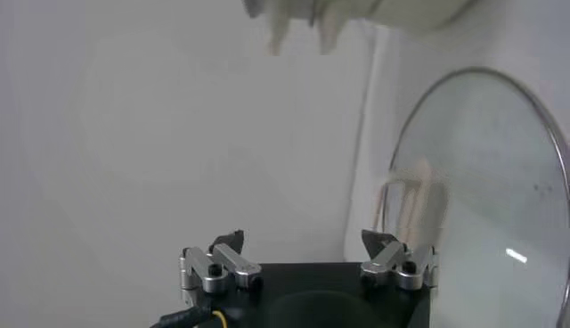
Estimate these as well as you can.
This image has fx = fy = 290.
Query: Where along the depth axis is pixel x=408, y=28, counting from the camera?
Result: approximately 31.0 centimeters
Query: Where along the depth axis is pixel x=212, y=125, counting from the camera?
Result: approximately 64.3 centimeters
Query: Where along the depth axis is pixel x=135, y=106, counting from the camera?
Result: approximately 63.4 centimeters
